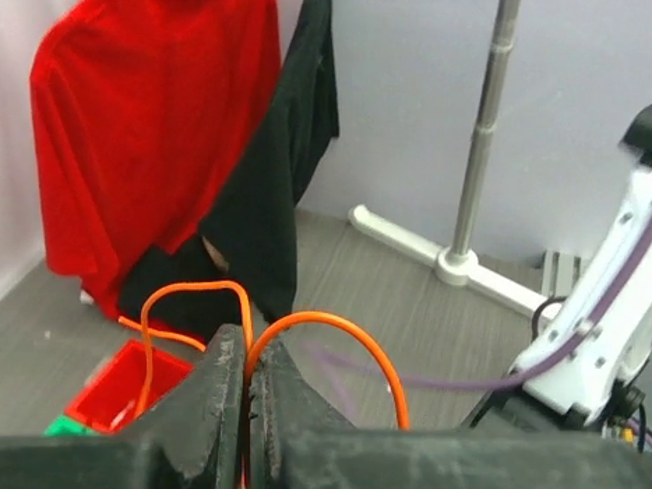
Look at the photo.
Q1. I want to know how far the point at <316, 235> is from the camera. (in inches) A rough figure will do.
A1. 38 in.

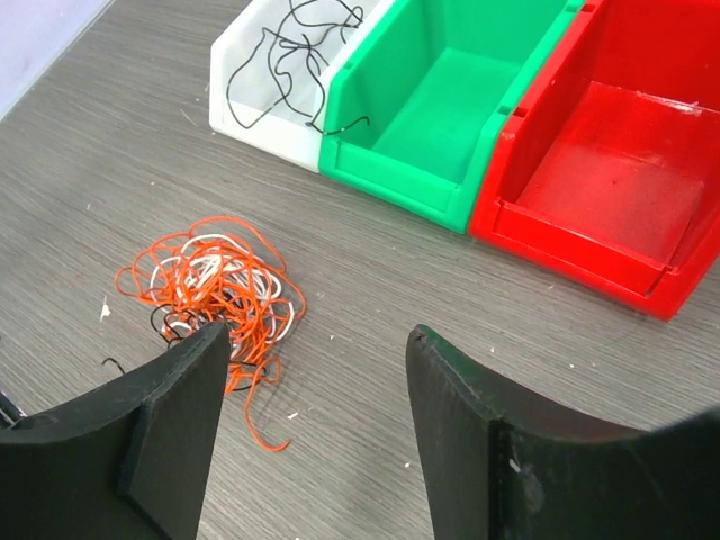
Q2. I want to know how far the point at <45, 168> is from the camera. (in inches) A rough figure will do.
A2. 19 in.

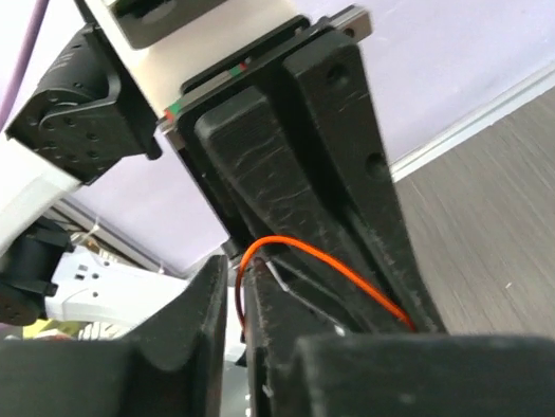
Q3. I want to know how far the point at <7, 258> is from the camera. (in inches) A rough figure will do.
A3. 15 in.

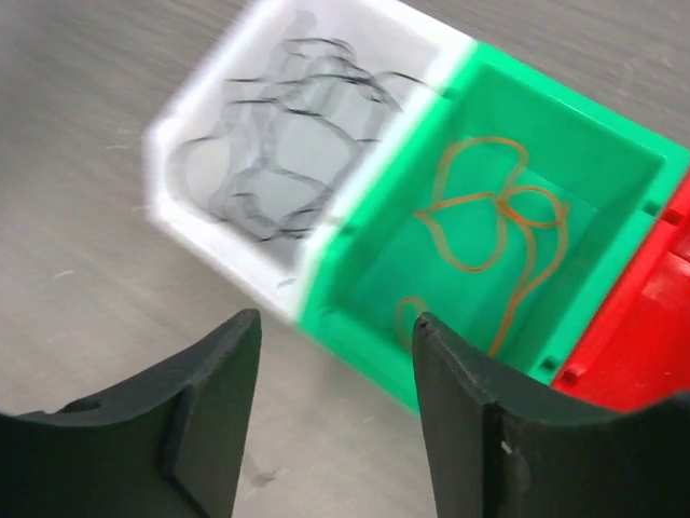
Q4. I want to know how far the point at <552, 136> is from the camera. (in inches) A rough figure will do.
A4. 10 in.

